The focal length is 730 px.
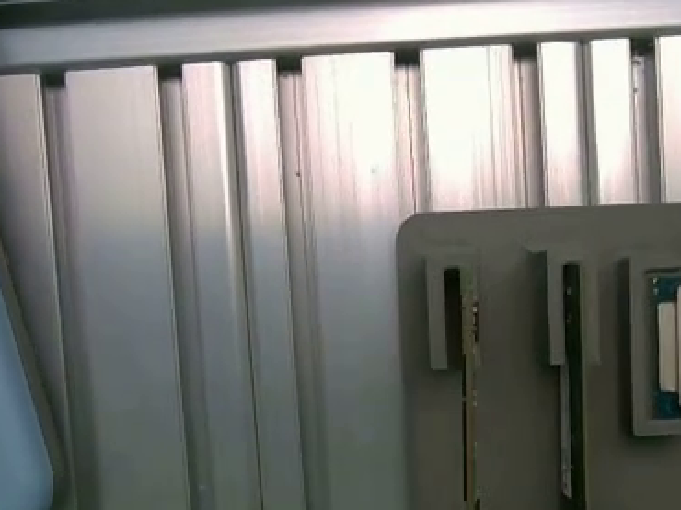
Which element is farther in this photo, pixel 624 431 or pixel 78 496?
pixel 78 496

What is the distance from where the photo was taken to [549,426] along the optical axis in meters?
0.233

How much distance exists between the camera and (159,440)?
25.0cm

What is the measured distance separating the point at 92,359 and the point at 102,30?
0.111 m

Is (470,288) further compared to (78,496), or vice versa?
(78,496)

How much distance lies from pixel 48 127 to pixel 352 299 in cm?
11.9

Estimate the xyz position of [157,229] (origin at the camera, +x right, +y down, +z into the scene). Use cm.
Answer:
(-6.1, -0.8, 25.4)

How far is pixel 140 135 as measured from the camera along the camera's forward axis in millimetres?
257

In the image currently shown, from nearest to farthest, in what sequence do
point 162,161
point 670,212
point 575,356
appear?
point 575,356 < point 670,212 < point 162,161

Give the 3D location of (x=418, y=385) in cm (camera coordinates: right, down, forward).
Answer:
(2.6, 4.4, 24.0)

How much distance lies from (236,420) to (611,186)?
15.1 cm

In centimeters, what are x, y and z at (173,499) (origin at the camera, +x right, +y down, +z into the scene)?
(-5.7, 8.4, 24.8)

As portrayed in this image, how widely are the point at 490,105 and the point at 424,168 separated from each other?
0.031 metres

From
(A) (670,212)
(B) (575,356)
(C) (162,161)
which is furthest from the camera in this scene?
(C) (162,161)

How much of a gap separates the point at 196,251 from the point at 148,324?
3.0 centimetres

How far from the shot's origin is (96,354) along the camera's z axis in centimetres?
25.4

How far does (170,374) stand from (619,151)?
17.0cm

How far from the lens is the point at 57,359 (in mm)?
255

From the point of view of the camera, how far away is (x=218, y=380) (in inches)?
9.82

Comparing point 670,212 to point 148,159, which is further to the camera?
point 148,159

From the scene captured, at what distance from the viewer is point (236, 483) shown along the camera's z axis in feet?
0.809

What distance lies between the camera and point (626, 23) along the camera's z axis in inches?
9.64

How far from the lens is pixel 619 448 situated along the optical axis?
230 millimetres
